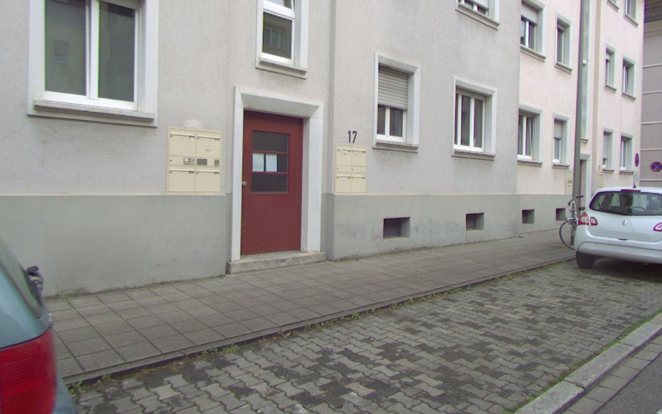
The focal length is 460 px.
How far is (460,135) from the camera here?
1078 centimetres

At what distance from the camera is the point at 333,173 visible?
304 inches

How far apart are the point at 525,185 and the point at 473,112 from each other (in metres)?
3.57

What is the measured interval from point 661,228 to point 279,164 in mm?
6369

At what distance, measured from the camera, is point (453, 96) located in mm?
10052

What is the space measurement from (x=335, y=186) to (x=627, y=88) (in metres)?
18.2

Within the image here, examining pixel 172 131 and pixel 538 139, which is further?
pixel 538 139

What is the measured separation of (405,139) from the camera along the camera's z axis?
934 centimetres

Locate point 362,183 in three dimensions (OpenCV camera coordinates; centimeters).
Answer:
(54, -40, 821)

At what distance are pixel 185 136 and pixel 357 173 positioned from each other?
10.8ft

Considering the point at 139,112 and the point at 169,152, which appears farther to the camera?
the point at 169,152

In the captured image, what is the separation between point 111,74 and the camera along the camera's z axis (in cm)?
532

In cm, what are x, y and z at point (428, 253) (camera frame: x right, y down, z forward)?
(182, 83, 885)

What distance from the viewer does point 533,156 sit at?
46.7ft

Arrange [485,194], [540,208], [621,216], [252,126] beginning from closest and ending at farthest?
[252,126]
[621,216]
[485,194]
[540,208]

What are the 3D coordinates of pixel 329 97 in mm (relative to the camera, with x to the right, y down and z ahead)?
(-36, -1767, 7674)

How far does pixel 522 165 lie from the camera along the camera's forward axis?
13.3 meters

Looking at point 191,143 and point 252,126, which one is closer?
point 191,143

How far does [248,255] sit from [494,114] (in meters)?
7.44

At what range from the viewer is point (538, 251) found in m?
9.93

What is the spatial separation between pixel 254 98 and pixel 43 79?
2.73 meters

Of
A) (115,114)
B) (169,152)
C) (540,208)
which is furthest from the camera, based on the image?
(540,208)

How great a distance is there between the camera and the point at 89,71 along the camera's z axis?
5.17 metres
